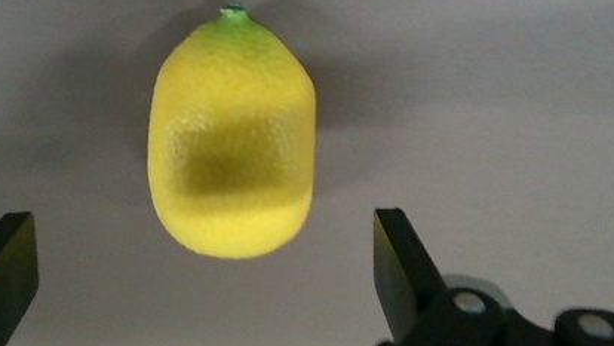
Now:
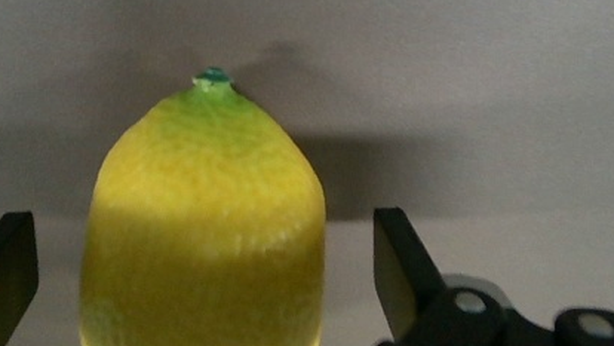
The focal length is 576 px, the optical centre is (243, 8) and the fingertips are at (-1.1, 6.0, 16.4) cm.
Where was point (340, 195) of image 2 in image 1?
[333, 101]
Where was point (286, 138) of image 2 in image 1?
[288, 52]
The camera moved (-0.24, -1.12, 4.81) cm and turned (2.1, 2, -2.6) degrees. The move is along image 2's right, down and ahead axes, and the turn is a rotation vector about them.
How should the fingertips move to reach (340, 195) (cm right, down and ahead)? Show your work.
Match in image 1: (333, 101)
Lens distortion: small
With the camera's turn undone = (333, 101) rotated by (-2.1, -2, 2.6) degrees = (308, 126)
Disparity in y = 126 − 195 = -69 px
Pixels from centre = 126 − 8 = 118 px
Depth = (focal length × move down − pixels from centre × move ahead) / disparity = (576 × (-1.12) − 118 × 4.81) / (-69) = (-645.12 − 567.58) / (-69) = -1212.7 / (-69) = 17.6 cm
Right of the camera = (x − centre x) × depth / focal length = (340 − 243) × 17.6 / 576 = 3.0 cm
Down from the camera = (y − centre y) × depth / focal length = (195 − 8) × 17.6 / 576 = 5.7 cm
From the fingertips = (right, down, depth) − fingertips = (3.0, 5.7, 17.6) − (-1.1, 6.0, 16.4) = (4.1, -0.3, 1.2) cm
Between the fingers? maybe
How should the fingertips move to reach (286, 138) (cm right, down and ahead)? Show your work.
Match in image 1: (288, 52)
Lens distortion: small
With the camera's turn undone = (288, 52) rotated by (-2.1, -2, 2.6) degrees = (265, 75)
Disparity in y = 75 − 138 = -63 px
Pixels from centre = 75 − 8 = 67 px
Depth = (focal length × move down − pixels from centre × move ahead) / disparity = (576 × (-1.12) − 67 × 4.81) / (-63) = (-645.12 − 322.27) / (-63) = -967.39 / (-63) = 15.4 cm
Right of the camera = (x − centre x) × depth / focal length = (286 − 243) × 15.4 / 576 = 1.1 cm
Down from the camera = (y − centre y) × depth / focal length = (138 − 8) × 15.4 / 576 = 3.5 cm
From the fingertips = (right, down, depth) − fingertips = (1.1, 3.5, 15.4) − (-1.1, 6.0, 16.4) = (2.2, -2.5, -1.0) cm
Between the fingers? no
